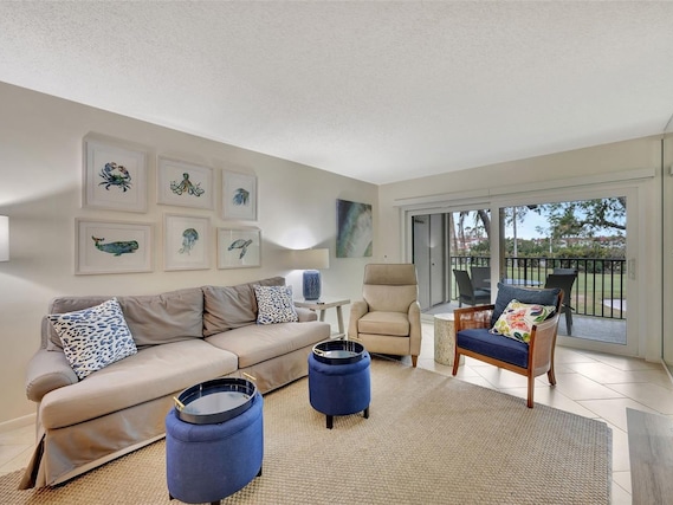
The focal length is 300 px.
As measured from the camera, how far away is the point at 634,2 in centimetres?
146

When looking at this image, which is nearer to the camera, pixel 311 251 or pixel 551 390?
pixel 551 390

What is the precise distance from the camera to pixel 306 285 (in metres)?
3.72

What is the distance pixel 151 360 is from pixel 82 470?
633 mm

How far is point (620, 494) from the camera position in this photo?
150 cm

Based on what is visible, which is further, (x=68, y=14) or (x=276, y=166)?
(x=276, y=166)

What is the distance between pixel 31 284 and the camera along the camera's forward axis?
2144 mm

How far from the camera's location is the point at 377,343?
10.5 ft

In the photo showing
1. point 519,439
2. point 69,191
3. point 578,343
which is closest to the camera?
point 519,439

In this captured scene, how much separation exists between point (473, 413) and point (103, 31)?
3346 mm

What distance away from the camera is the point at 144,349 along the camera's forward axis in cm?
231

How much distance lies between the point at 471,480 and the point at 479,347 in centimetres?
124

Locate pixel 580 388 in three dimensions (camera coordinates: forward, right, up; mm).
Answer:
(2584, 2088, -1167)

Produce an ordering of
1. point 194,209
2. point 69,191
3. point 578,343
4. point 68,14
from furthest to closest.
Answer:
point 578,343 > point 194,209 > point 69,191 > point 68,14

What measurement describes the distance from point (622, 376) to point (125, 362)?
13.7 feet

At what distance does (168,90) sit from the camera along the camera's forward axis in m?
2.20

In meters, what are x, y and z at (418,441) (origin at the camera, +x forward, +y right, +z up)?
(1.90, 0.52, -1.20)

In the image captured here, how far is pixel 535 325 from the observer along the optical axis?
7.47 ft

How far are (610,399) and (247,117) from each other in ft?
12.5

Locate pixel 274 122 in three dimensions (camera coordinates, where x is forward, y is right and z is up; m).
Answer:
(2.76, -0.57, 1.19)

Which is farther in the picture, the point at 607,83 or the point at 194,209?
the point at 194,209

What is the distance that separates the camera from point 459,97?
2.35 meters

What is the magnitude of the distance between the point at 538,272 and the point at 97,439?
4542 mm
